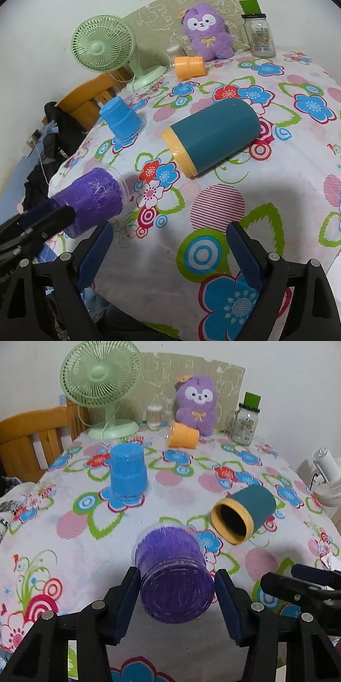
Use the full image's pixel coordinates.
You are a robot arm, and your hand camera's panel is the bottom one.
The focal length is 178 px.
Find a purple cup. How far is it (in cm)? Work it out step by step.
Location: (173, 572)
Edge pixels: (141, 580), (206, 568)
Apparent span = √((206 − 141)² + (580 − 568)²) = 66 px
Physical span ≈ 4.4 cm
Depth = focal length × physical span / apparent span = 178 × 4.4 / 66 = 11.9 cm
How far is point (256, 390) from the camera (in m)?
0.486
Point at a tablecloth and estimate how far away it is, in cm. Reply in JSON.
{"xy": [105, 554], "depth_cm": 21.9}
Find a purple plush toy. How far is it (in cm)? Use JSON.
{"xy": [197, 404], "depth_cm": 46.7}
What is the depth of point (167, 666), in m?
0.138
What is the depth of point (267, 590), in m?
0.127
